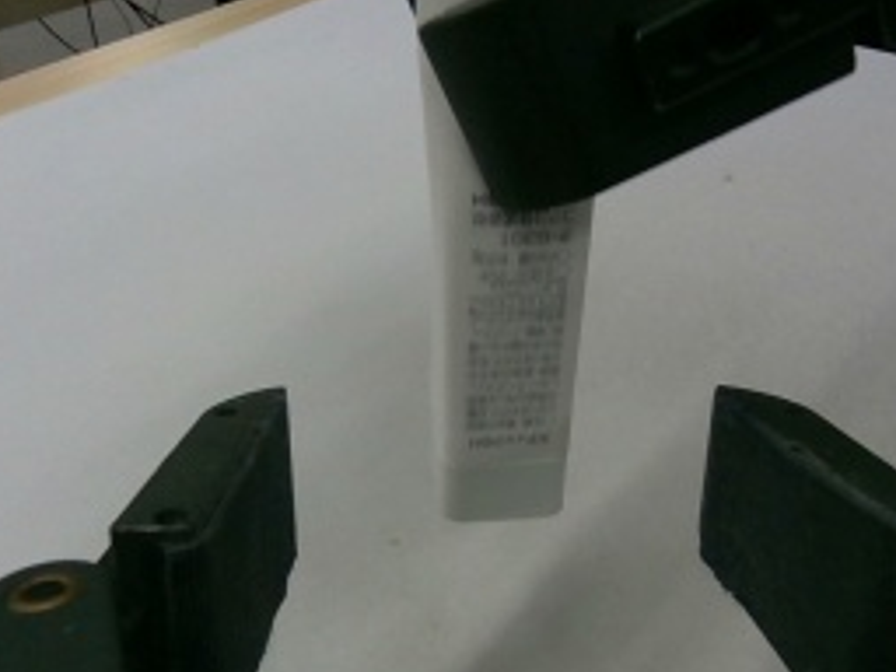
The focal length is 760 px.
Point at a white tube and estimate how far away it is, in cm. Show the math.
Pixel: (512, 257)
Opposite edges: (441, 291), (584, 285)
Size in pixels = sqrt((584 - 441)^2 + (291 - 285)^2) = 143 px
True size: about 1.9 cm
Depth = focal length * true size / size in pixels = 760 * 1.9 / 143 = 10.1 cm
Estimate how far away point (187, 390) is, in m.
0.21
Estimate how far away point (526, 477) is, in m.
0.12
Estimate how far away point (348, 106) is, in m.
0.34
